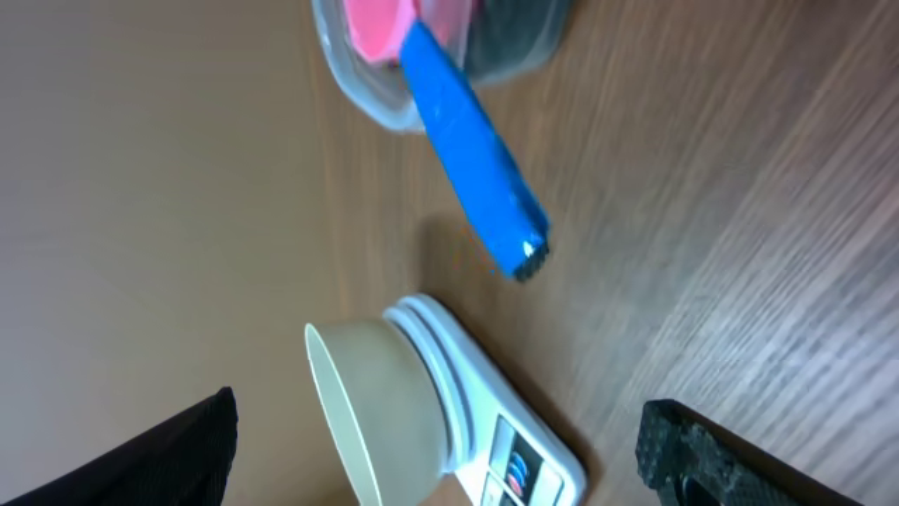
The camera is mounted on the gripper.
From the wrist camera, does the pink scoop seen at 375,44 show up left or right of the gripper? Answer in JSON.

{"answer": "left"}

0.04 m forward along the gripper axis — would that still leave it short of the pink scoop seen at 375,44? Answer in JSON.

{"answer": true}

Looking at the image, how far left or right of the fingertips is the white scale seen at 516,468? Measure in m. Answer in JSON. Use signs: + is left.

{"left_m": -0.05}

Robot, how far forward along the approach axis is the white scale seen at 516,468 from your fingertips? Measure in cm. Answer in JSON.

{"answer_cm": 14}

